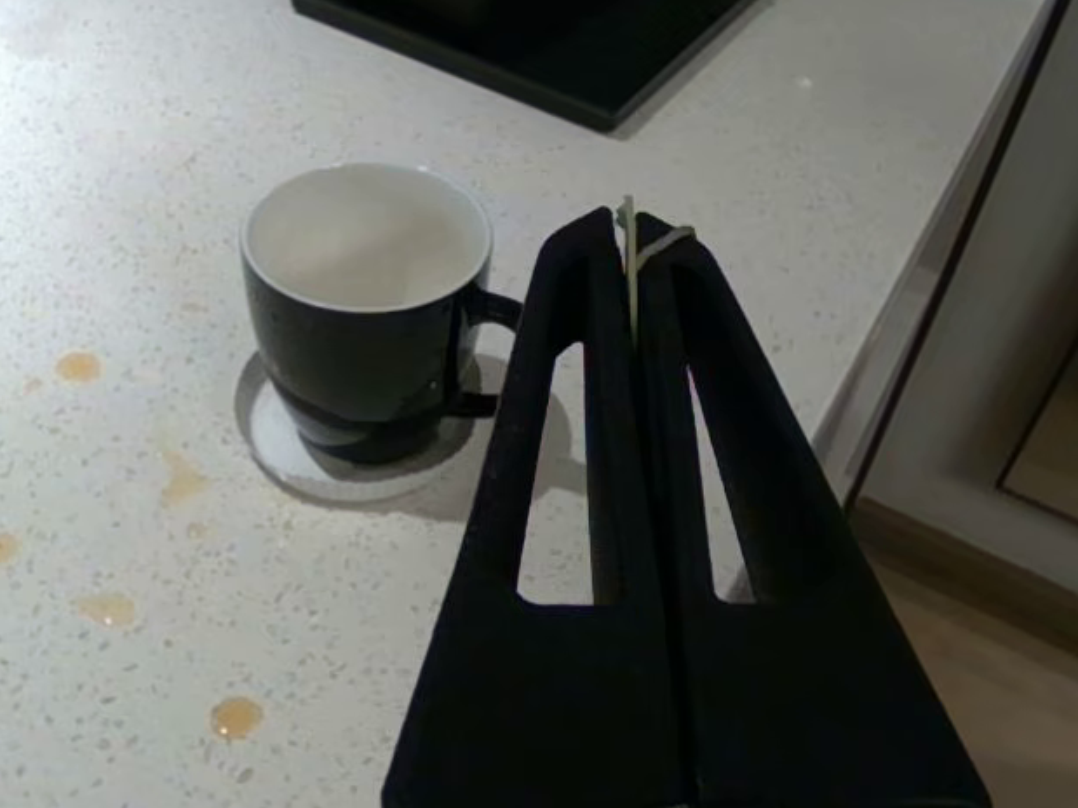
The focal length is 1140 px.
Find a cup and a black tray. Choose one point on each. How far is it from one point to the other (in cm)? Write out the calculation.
Cup: pixel (364, 239), depth ≈ 42.5 cm
Black tray: pixel (589, 74), depth ≈ 68.7 cm
Offset in the image plane ≈ 15.3 cm
Depth offset = 68.7 - 42.5 = 26.2 cm
Total distance = sqrt(offset in the image plane^2 + depth offset^2) = sqrt(15.3^2 + 26.2^2) = 30.3 cm
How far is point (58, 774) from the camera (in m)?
0.356
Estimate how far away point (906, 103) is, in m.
0.707
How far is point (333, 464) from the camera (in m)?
0.457
